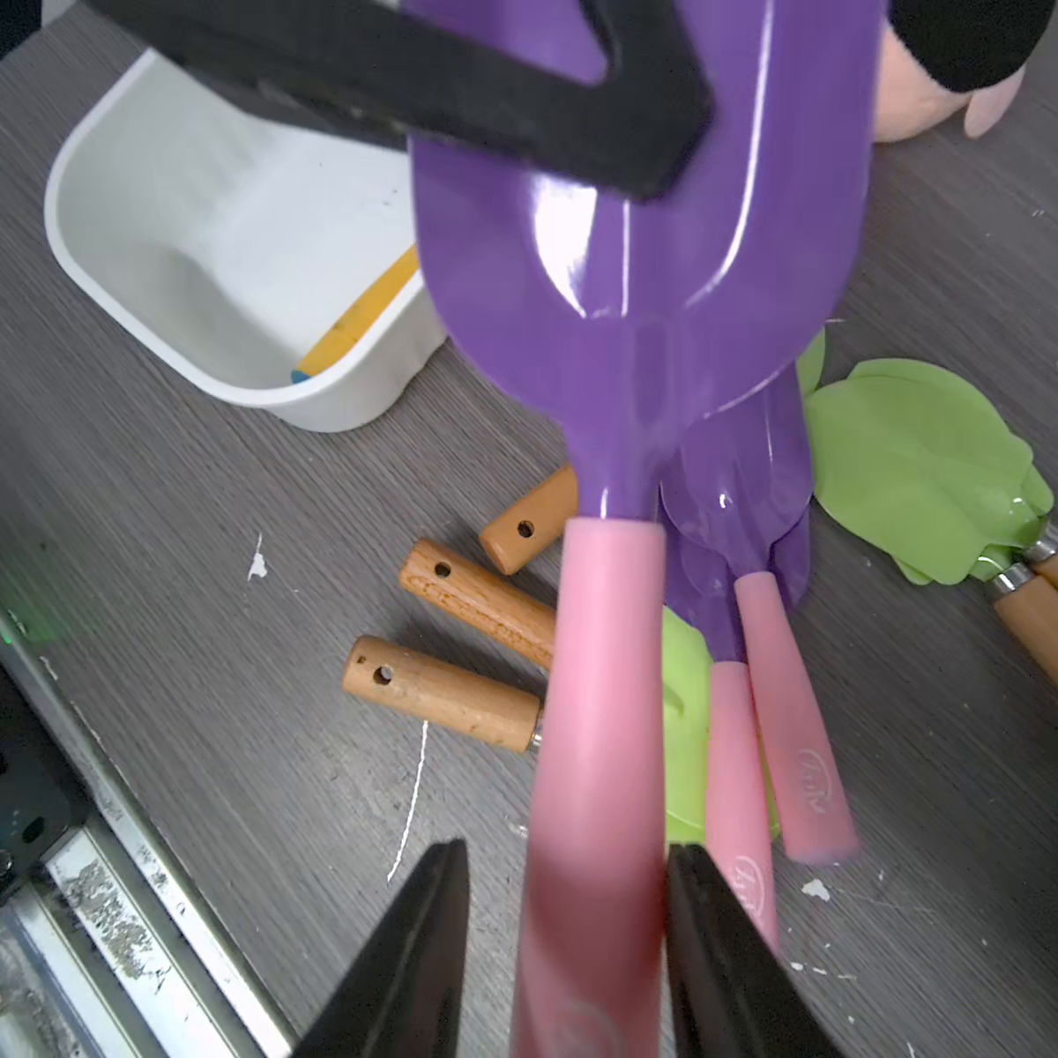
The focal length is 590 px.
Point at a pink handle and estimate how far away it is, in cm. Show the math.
Position in the image: (592, 927)
Opposite edges: (534, 787), (663, 792)
Span in pixels = sqrt((663 - 534)**2 + (792 - 787)**2) = 129 px
Actual span ~ 1.8 cm
Distance = focal length * actual span / span in pixels = 590 * 1.8 / 129 = 8.2 cm
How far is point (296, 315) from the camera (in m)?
0.302
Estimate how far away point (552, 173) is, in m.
0.087
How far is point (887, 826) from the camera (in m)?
0.246
